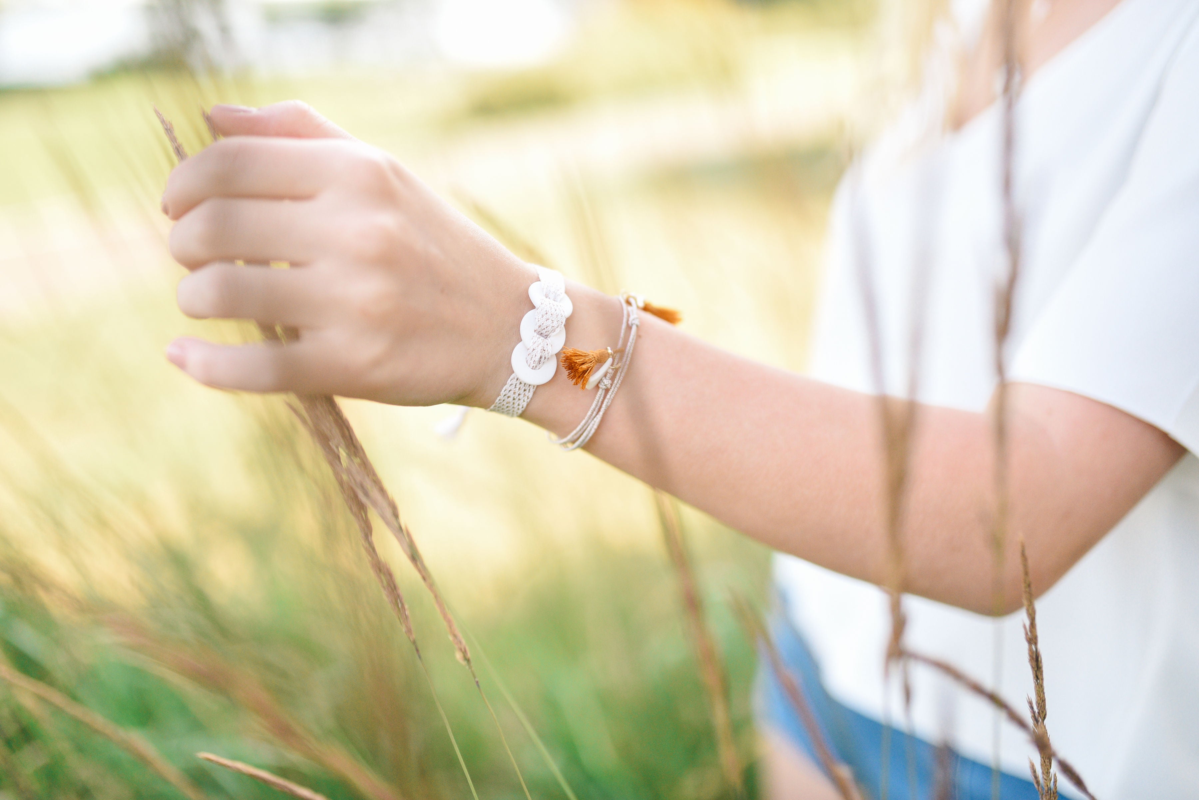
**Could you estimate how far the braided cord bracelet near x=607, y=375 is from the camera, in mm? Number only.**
285

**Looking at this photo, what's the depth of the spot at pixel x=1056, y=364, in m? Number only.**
0.317

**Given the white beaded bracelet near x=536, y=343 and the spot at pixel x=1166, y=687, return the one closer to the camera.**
white beaded bracelet near x=536, y=343

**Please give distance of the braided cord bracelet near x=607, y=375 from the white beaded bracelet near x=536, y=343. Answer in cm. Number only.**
2.8

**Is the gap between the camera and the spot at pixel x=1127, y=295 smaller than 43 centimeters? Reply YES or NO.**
YES

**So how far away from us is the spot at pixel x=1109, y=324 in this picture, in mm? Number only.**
311

